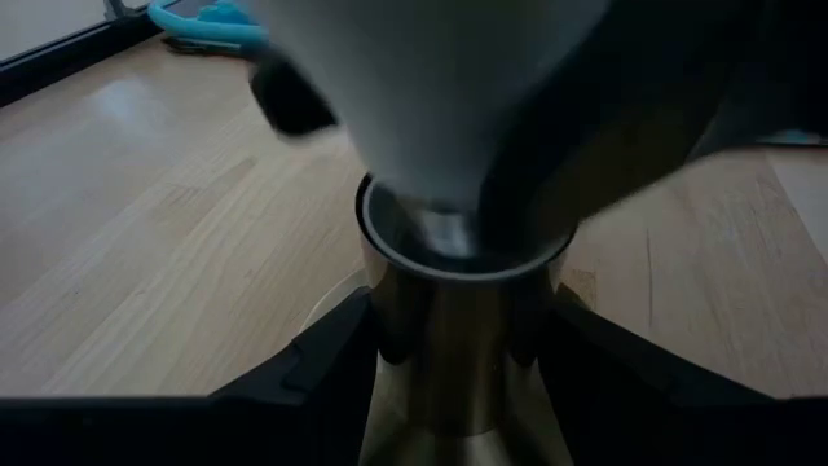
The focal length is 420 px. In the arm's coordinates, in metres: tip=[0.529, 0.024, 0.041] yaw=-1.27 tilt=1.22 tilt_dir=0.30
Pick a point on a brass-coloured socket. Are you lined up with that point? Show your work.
Brass-coloured socket: at (456, 338)
Where the gripper would land if lowered straight down: (449, 386)
Gap right in the image ≈ -0.003 m
Gap up in the image ≈ -0.022 m (measured in the arm's xy plane; from this camera angle, the point appears above the landing spot)
Image right, in the arm's axes = (cos(yaw), sin(yaw)) = (cos(-1.27), sin(-1.27)) = (0.296, -0.955)
Image up, in the arm's axes = (-sin(yaw), cos(yaw)) = (0.955, 0.296)
Move = gap right × image right + gap up × image up = -0.003 × (0.296, -0.955) + (-0.022) × (0.955, 0.296) = (-0.022, -0.004) m
New position = tip + move = (0.529, 0.024) + (-0.022, -0.004) = (0.507, 0.020) m
Distance to move = √((-0.022)² + (-0.004)²) = 0.022 m
Lined up (within 0.02 m)? 0.022 ≥ 0.02, so no
